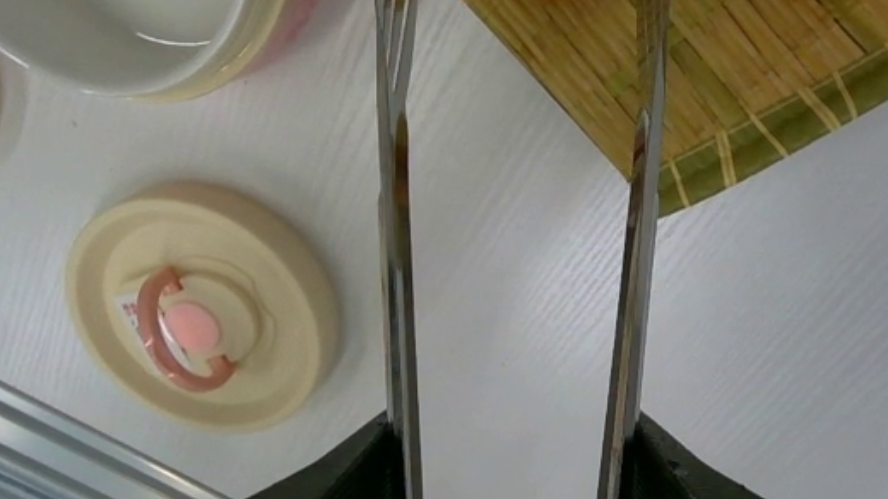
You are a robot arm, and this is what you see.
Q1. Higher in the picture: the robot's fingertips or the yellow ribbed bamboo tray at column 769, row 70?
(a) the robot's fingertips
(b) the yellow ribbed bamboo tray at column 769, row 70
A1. b

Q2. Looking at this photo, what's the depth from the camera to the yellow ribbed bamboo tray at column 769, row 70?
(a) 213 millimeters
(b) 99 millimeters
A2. a

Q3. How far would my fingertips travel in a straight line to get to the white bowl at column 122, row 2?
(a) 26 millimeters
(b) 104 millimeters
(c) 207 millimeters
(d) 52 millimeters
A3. c

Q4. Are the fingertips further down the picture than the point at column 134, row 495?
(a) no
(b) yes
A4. a

